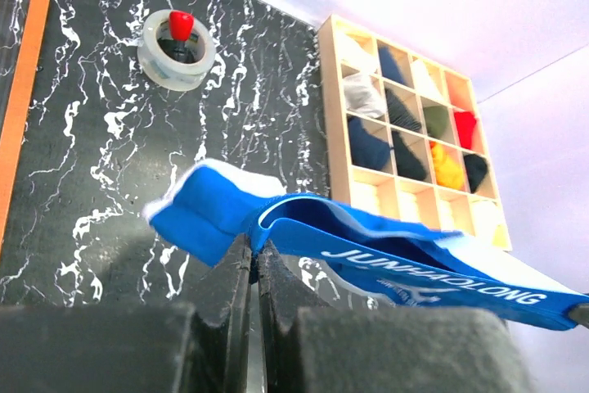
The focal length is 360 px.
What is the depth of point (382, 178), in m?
0.649
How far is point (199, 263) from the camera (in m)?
0.478
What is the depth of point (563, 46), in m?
0.785
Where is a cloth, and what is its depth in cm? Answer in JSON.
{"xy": [370, 151], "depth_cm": 63.8}
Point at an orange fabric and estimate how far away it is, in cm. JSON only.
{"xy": [447, 168], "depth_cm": 73.4}
